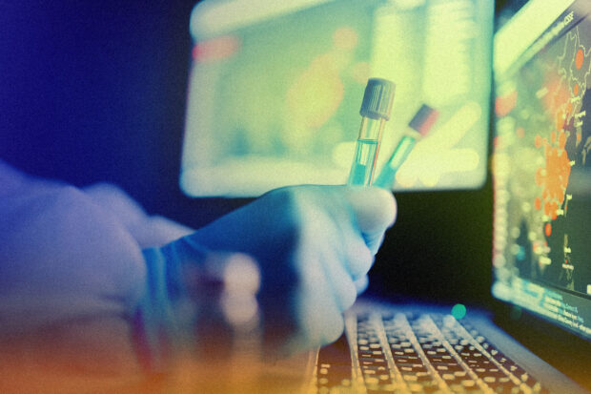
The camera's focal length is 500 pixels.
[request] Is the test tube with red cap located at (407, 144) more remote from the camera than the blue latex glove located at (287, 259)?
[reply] Yes
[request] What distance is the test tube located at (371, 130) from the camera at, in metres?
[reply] 0.280 m
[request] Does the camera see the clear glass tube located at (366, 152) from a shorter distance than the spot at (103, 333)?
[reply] No
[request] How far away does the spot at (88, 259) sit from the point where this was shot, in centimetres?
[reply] 25.0 cm
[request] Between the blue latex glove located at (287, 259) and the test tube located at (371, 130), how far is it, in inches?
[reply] 3.7 in
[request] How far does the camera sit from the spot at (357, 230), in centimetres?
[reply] 25.4 cm
